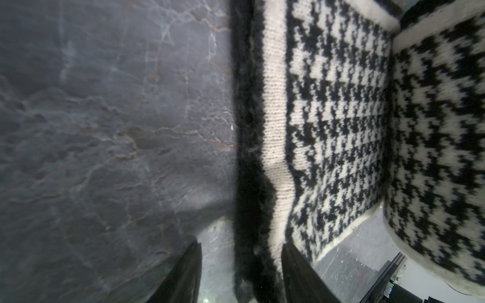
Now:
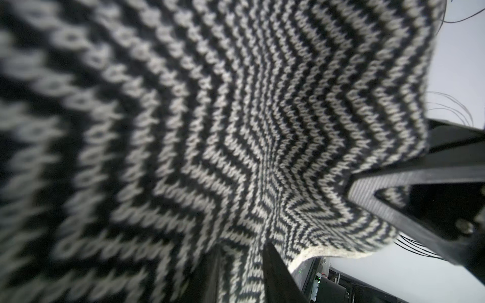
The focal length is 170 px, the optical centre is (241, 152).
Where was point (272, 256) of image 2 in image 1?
on the gripper
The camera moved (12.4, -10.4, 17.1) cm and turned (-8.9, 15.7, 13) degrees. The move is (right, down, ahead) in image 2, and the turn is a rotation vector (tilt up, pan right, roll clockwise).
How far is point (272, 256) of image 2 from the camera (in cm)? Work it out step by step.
In image 1: it moves with the camera, so can't triangulate
Estimated depth ≈ 7.8 cm
